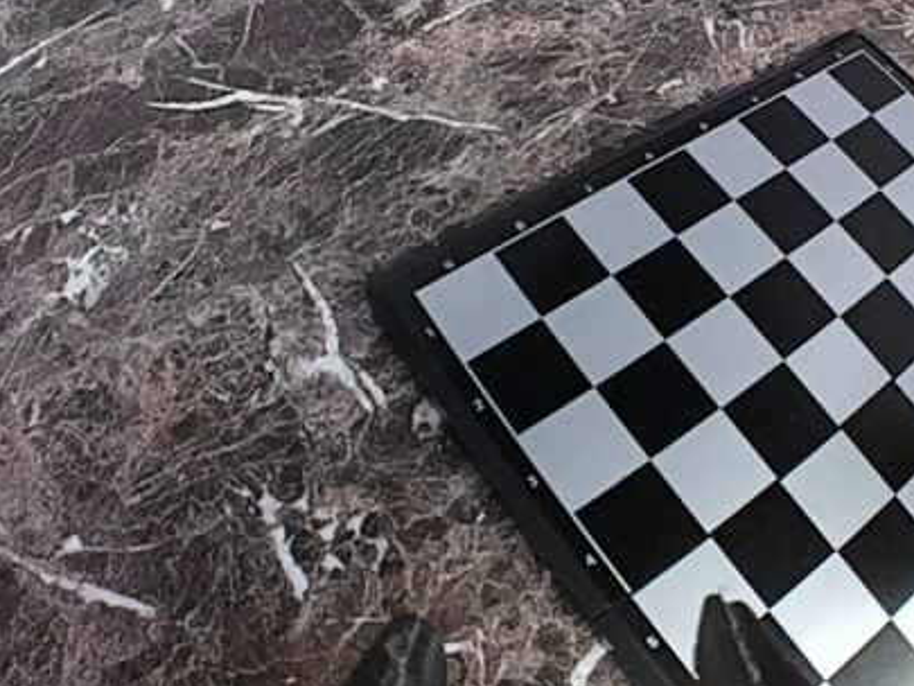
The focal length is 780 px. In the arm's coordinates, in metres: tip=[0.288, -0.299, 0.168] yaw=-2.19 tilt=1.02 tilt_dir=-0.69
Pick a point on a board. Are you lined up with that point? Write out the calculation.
Board: at (781, 362)
Spot straight below the gripper: (516, 673)
Error right in the image ~ 0.095 m
Error up in the image ~ 0.105 m
Image right, in the arm's axes = (cos(yaw), sin(yaw)) = (cos(-2.19), sin(-2.19)) = (-0.580, -0.814)
Image up, in the arm's axes = (-sin(yaw), cos(yaw)) = (0.814, -0.580)
Move = error right * image right + error up * image up = 0.095 * (-0.580, -0.814) + 0.105 * (0.814, -0.580) = (0.030, -0.138) m
New position = tip + move = (0.288, -0.299) + (0.030, -0.138) = (0.318, -0.437) m
Length of the move = sqrt(0.030**2 + (-0.138)**2) = 0.141 m
Lined up (within 0.02 m)? 0.141 >= 0.02, so no
